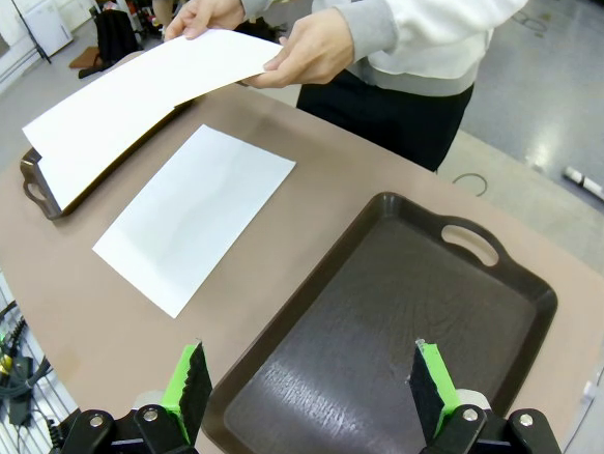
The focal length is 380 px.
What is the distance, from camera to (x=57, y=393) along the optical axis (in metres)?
0.526

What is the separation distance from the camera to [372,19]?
0.362 m

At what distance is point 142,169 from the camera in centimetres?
58.4

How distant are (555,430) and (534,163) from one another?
1.572 m

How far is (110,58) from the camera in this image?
2229 mm

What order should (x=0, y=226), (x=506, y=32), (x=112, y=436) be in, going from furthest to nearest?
(x=506, y=32), (x=0, y=226), (x=112, y=436)

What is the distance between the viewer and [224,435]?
37.8 cm

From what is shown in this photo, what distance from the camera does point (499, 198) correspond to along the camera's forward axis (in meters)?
1.496

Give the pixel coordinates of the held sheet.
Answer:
(141, 96)

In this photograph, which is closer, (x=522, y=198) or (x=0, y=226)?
(x=0, y=226)

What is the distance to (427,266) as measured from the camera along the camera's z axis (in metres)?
0.453

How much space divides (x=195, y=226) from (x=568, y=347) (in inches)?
20.10

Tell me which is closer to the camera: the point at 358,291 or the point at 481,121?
the point at 358,291

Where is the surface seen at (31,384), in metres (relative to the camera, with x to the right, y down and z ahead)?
(-0.497, 0.282, 0.522)

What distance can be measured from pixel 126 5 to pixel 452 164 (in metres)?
2.322

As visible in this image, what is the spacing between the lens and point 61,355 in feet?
1.459

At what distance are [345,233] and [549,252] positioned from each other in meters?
0.272

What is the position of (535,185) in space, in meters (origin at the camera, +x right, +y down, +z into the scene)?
(1.052, -0.199, 1.481)
